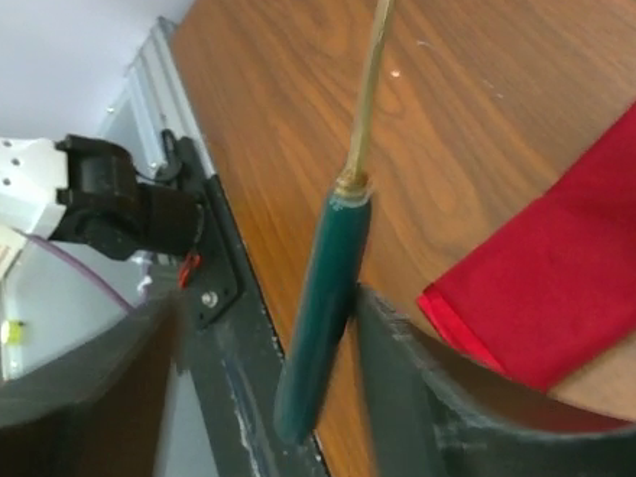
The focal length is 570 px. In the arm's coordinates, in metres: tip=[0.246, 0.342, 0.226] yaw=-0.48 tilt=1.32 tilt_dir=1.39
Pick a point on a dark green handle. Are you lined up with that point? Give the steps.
Dark green handle: pixel (323, 294)
Going straight down, the gripper lands at: (569, 349)
Error right in the picture: about 0.015 m (as if seen from straight overhead; perspective puts the point's pixel left of the landing spot)
Error up in the picture: about 0.000 m
Picture right, in the arm's axes = (cos(yaw), sin(yaw)) = (cos(-0.48), sin(-0.48)) = (0.887, -0.462)
Picture up, in the arm's axes = (-sin(yaw), cos(yaw)) = (0.462, 0.887)
Move = error right * picture right + error up * picture up = 0.015 * (0.887, -0.462) + 0.000 * (0.462, 0.887) = (0.013, -0.007) m
Goal = tip + move = (0.246, 0.342) + (0.013, -0.007) = (0.259, 0.335) m
Length of the move = sqrt(0.013^2 + (-0.007)^2) = 0.015 m
Lined up (within 0.02 m)? 0.015 < 0.02, so yes
